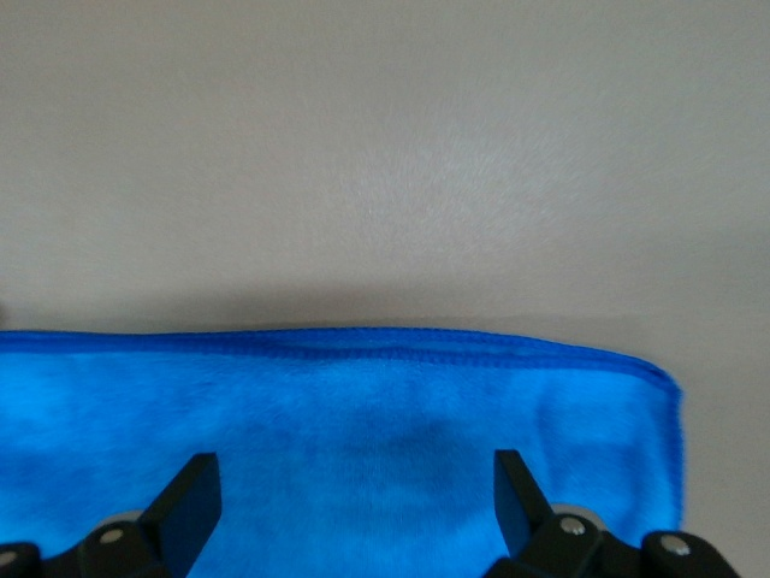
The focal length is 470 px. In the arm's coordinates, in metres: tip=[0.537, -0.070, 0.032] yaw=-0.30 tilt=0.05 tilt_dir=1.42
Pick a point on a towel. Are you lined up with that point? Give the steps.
Towel: pixel (354, 438)
Where the gripper would land: (362, 425)
Gap right in the picture ≈ -0.004 m
Gap up in the picture ≈ -0.005 m
Picture right, in the arm's axes = (cos(yaw), sin(yaw)) = (cos(-0.30), sin(-0.30)) = (0.955, -0.296)
Picture up, in the arm's axes = (-sin(yaw), cos(yaw)) = (0.296, 0.955)
Move = gap right × picture right + gap up × picture up = -0.004 × (0.955, -0.296) + (-0.005) × (0.296, 0.955) = (-0.005, -0.004) m
Goal = tip + move = (0.537, -0.070) + (-0.005, -0.004) = (0.532, -0.074) m
Length of the move = √((-0.005)² + (-0.004)²) = 0.006 m
Lined up (within 0.02 m)? 0.006 < 0.02, so yes
